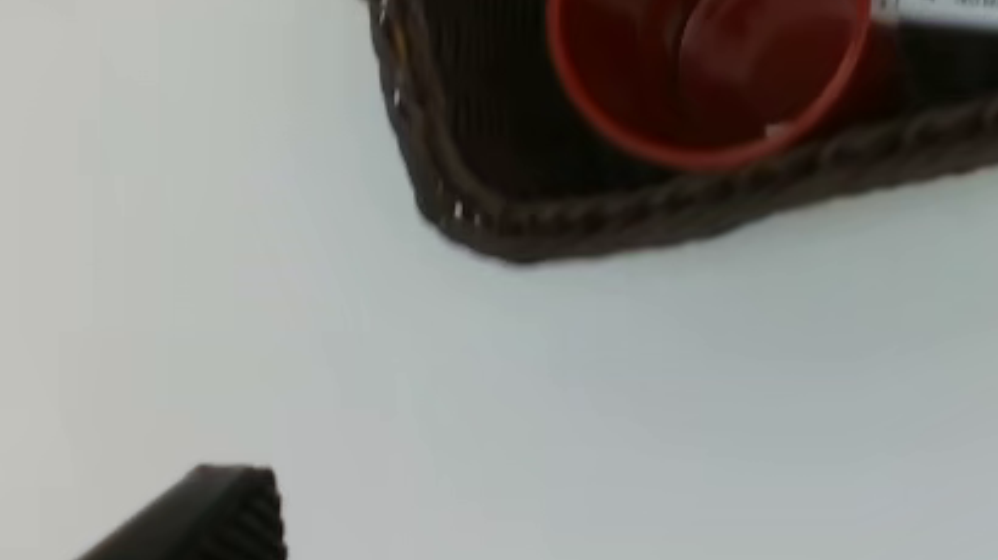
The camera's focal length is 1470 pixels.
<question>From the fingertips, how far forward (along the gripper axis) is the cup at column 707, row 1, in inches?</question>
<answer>12.8 in.</answer>
